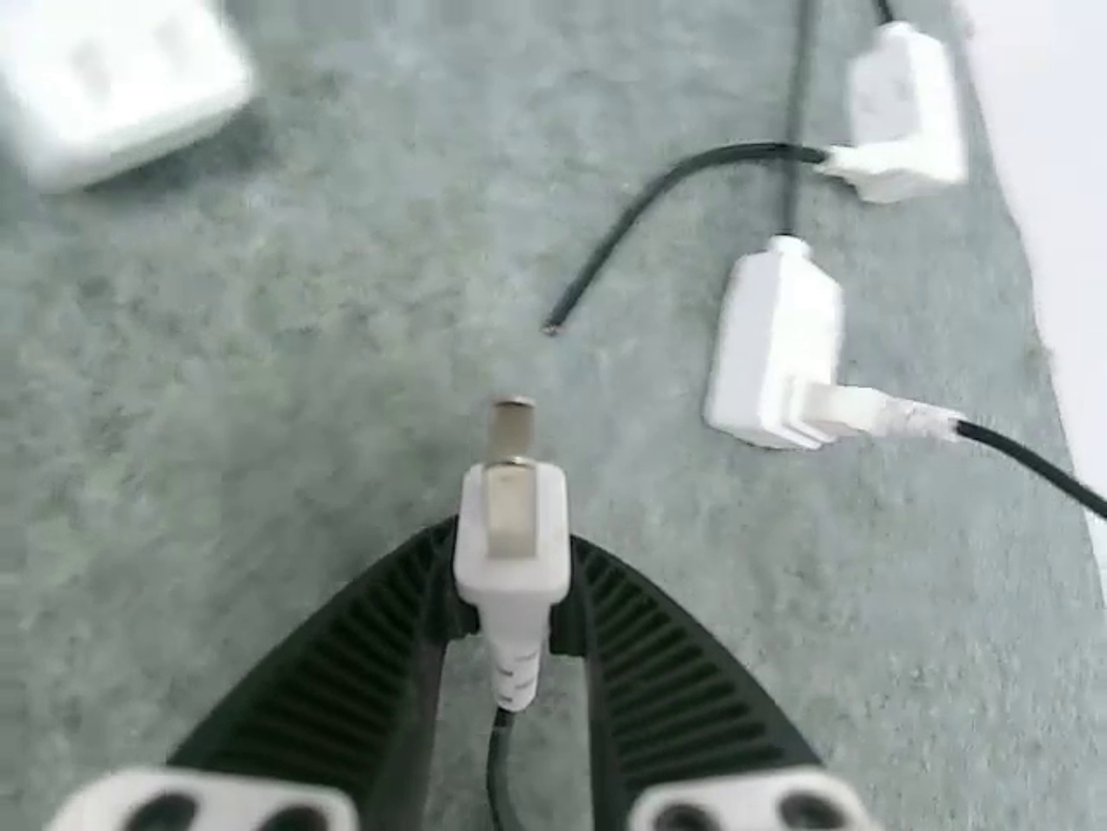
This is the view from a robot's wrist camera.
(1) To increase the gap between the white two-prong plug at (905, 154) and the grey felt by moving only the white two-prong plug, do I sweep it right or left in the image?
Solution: right
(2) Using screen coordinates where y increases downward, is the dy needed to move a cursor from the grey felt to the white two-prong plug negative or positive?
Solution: negative
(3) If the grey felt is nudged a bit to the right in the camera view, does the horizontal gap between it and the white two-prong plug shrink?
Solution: yes
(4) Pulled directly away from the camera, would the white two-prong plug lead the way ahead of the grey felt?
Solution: yes
